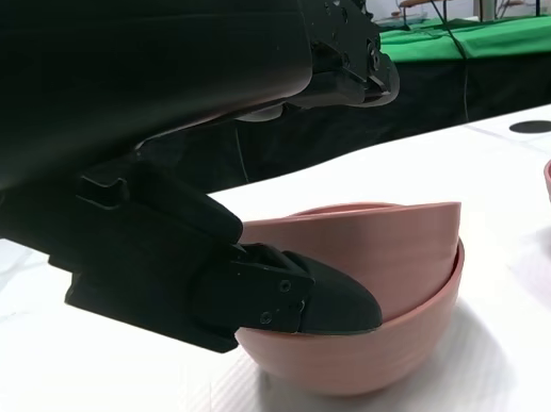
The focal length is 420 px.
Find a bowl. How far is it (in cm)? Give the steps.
Location: (353, 364)
Edge pixels: (272, 374), (454, 302)
Size in the image = √((454 − 272)² + (374 − 302)²) = 196 px
Physical size ≈ 8.4 cm
Depth = focal length × physical size / size in the image = 420 × 8.4 / 196 = 18.0 cm
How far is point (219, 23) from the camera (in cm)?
7.1
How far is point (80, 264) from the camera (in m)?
0.080
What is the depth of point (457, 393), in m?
0.188
